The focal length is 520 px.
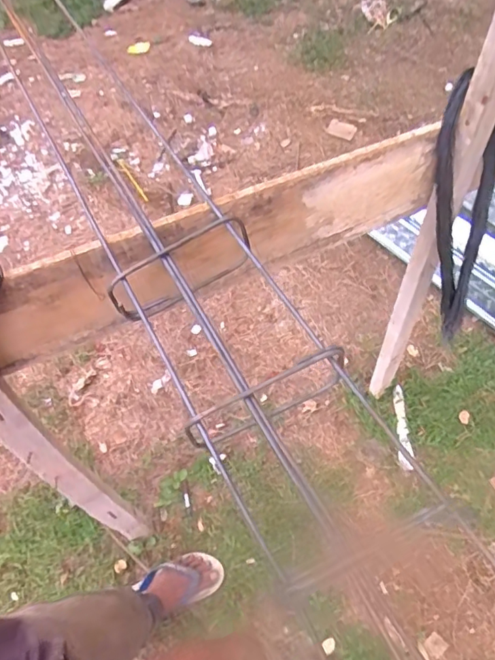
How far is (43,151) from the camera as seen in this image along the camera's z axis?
1.964m

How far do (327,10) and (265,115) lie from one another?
0.690 metres

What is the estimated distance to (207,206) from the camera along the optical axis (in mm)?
683

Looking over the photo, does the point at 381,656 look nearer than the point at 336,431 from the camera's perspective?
Yes

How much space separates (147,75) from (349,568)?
6.836 feet

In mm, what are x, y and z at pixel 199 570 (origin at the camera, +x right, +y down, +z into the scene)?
(-110, 556, 1194)

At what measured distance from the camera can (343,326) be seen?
1510 millimetres

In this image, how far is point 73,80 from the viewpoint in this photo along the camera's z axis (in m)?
2.176

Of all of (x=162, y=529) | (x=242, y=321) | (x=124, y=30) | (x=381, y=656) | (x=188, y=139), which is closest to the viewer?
(x=381, y=656)

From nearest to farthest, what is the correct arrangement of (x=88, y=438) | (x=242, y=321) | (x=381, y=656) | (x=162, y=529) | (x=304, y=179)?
(x=304, y=179), (x=381, y=656), (x=162, y=529), (x=88, y=438), (x=242, y=321)

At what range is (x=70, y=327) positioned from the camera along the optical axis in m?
0.755

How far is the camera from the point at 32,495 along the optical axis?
52.09 inches

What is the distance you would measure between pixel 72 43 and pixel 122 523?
2187 millimetres

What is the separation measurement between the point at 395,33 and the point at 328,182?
1.894m

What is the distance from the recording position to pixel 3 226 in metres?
1.815

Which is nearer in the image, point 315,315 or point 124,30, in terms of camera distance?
point 315,315

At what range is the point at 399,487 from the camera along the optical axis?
1.272 metres

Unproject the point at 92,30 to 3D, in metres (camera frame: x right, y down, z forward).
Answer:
(-0.698, -1.351, 2.389)

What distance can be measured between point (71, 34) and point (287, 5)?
3.291 feet

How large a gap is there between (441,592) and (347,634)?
0.754 ft

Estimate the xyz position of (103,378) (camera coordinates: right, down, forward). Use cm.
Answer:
(-41.4, 13.9, 150.8)

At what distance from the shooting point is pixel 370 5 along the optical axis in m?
2.320

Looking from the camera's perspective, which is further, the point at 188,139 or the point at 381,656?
the point at 188,139
